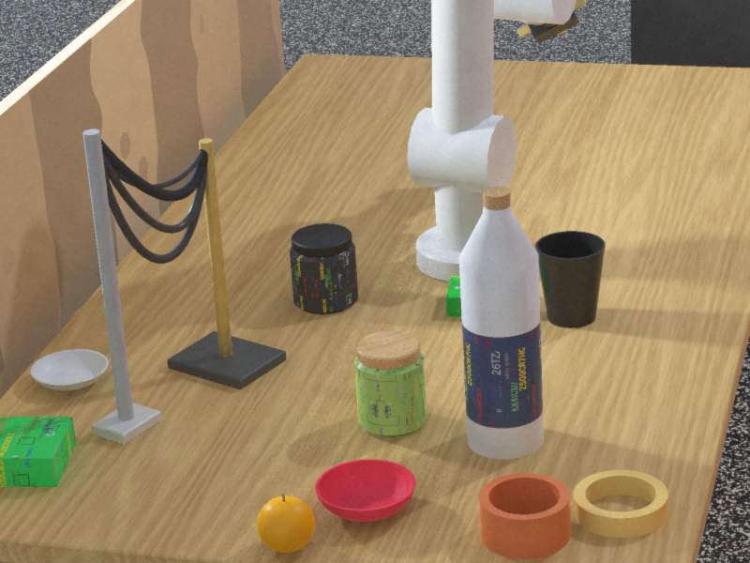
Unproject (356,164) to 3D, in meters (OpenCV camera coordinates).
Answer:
(-0.028, -0.180, 3.248)

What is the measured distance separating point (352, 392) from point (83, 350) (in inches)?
14.09

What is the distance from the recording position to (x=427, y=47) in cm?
571.9

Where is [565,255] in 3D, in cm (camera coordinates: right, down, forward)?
(24.6, -3.3, 272.6)

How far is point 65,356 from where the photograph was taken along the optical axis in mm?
2671

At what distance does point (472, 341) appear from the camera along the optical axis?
2357mm

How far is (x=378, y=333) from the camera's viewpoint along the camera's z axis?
2477 mm

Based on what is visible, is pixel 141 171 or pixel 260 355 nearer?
pixel 260 355

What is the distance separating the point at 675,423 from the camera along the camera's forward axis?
2.454 meters

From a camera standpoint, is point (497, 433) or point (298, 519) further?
point (497, 433)

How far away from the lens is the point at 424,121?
2.805 m

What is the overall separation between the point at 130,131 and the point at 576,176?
66.4 centimetres

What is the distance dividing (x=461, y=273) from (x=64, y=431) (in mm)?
502

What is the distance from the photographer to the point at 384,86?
356.3 cm

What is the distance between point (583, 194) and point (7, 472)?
105.6 centimetres

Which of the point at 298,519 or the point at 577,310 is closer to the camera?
the point at 298,519

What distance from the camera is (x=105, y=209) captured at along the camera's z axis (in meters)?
2.394
